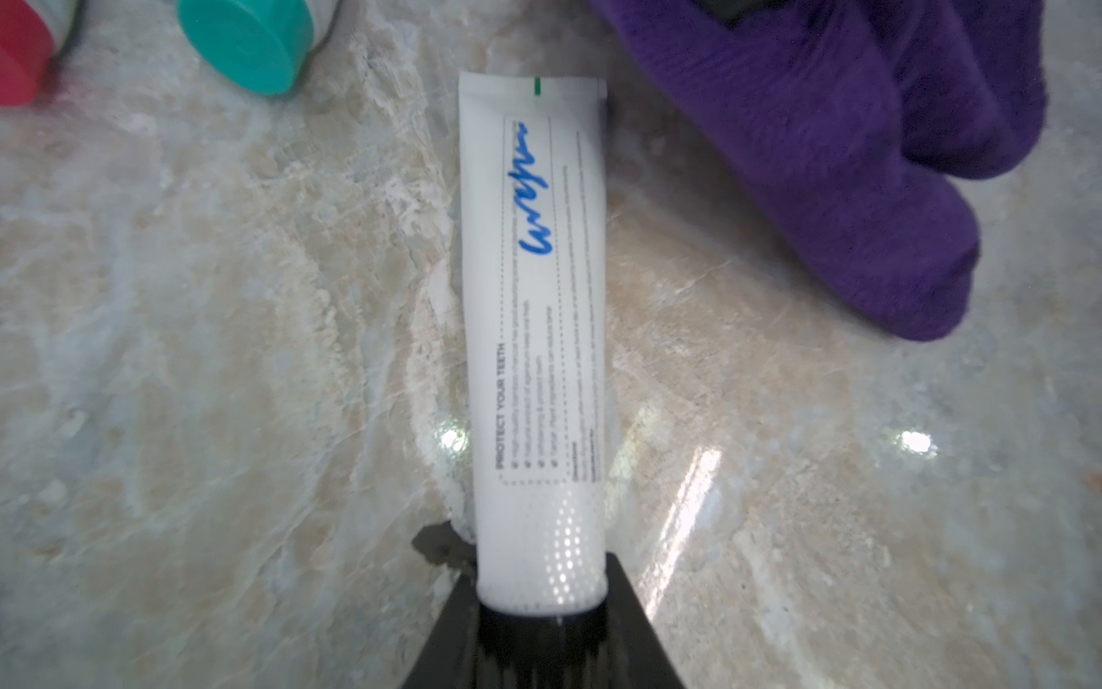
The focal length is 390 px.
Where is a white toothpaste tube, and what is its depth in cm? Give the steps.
Location: (536, 333)
Endpoints: (532, 78), (538, 615)
Size in pixels = √((538 - 532)² + (615 - 78)²) = 537 px
Actual size ≈ 13.9 cm
Distance from the camera = focal length · actual size / size in pixels = 390 · 13.9 / 537 = 10.1 cm
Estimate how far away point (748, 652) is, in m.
0.10
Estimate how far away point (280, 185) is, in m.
0.12
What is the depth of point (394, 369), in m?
0.11
